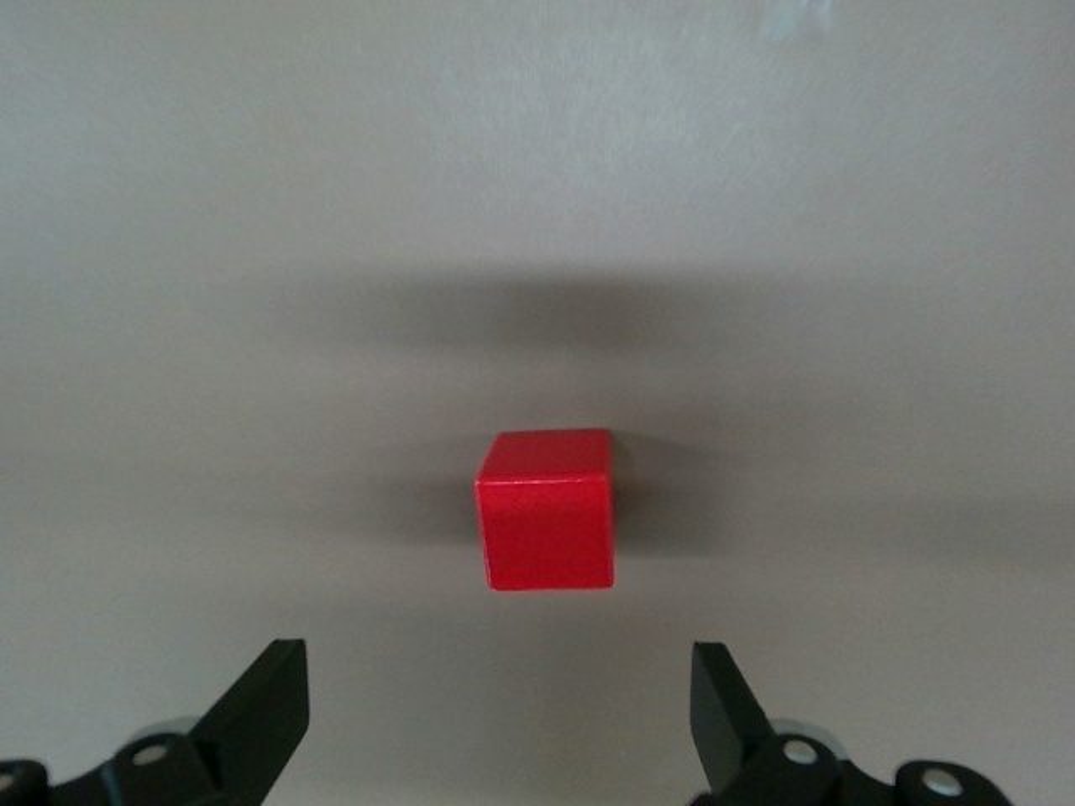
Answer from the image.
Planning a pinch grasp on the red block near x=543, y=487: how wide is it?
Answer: It's about 49 millimeters across.
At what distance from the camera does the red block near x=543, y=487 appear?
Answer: About 240 millimeters from the camera.
